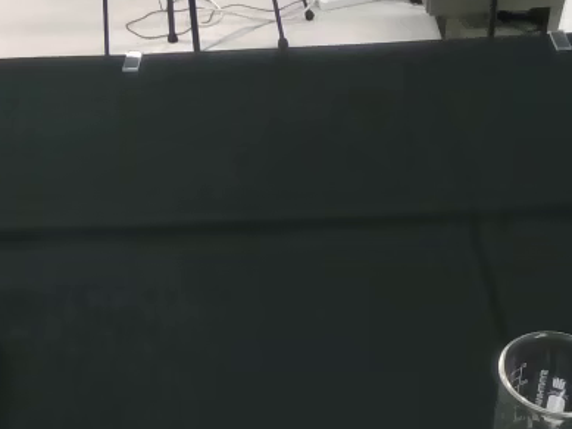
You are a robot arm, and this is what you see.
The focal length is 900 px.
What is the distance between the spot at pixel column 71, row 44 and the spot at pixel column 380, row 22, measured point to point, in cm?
89.9 centimetres
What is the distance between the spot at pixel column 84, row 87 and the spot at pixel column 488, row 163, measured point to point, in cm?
45.5 centimetres
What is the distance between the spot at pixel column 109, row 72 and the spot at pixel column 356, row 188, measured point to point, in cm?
35.9 centimetres
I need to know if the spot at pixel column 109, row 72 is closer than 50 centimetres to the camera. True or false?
false
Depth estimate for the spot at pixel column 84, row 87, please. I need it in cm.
101.8 centimetres
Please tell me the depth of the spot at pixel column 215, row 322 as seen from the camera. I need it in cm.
71.0 centimetres
